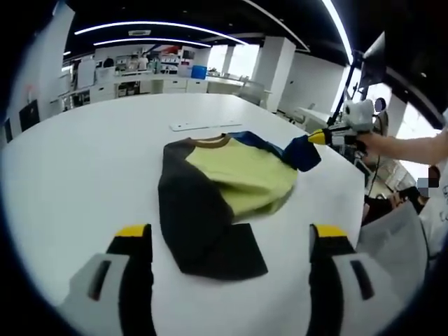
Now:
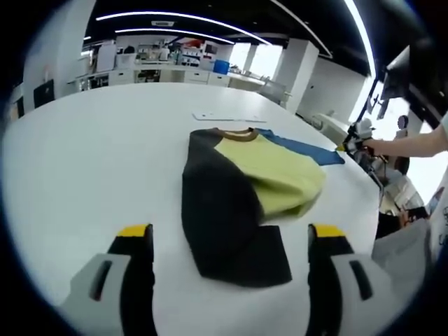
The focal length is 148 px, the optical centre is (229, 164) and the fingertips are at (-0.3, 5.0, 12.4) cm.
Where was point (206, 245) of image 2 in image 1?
[181, 245]
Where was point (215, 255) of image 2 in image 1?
[190, 253]
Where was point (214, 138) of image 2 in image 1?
[186, 149]
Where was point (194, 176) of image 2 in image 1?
[168, 187]
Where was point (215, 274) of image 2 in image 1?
[192, 270]
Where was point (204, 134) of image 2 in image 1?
[177, 146]
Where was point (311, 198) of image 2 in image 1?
[282, 195]
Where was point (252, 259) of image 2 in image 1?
[225, 254]
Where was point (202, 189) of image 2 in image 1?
[175, 197]
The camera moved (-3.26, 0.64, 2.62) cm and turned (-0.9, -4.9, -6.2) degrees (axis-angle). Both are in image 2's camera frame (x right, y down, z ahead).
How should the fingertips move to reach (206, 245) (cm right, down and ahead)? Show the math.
Same point in image 1: (181, 245)
Lens distortion: too large to triangulate
Depth ≈ 14.1 cm
Right of the camera ≈ -2.6 cm
Down from the camera ≈ 8.8 cm
Offset = (right, down, depth) - fingertips = (-2.6, 8.8, 14.1) - (-0.3, 5.0, 12.4) = (-2.3, 3.8, 1.7) cm
If I closed now, would that point be between the fingertips? no
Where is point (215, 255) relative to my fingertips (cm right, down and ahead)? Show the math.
Same point in image 1: (190, 253)
Lens distortion: too large to triangulate
Depth ≈ 13.5 cm
Right of the camera ≈ -1.5 cm
Down from the camera ≈ 9.8 cm
Offset = (right, down, depth) - fingertips = (-1.5, 9.8, 13.5) - (-0.3, 5.0, 12.4) = (-1.2, 4.8, 1.1) cm
If I closed now, would that point be between the fingertips? no
